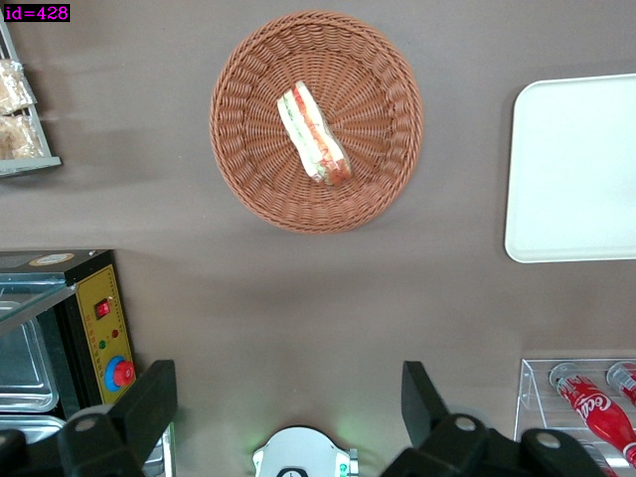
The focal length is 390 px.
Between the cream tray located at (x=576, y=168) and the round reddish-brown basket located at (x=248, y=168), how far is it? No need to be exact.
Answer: approx. 0.48 m
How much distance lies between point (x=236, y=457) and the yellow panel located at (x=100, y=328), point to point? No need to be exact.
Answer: approx. 0.38 m
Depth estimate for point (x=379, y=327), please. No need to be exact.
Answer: approx. 0.66 m
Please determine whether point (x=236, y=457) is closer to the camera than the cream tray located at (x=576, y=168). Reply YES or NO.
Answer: NO
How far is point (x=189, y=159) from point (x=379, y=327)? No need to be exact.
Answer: approx. 0.41 m
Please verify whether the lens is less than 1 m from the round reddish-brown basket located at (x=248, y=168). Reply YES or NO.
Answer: YES
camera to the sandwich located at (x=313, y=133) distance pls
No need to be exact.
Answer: approx. 0.48 m
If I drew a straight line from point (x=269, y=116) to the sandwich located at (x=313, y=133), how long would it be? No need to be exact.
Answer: approx. 0.11 m
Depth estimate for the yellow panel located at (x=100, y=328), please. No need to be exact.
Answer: approx. 0.61 m
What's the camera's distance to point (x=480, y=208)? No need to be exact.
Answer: approx. 0.59 m
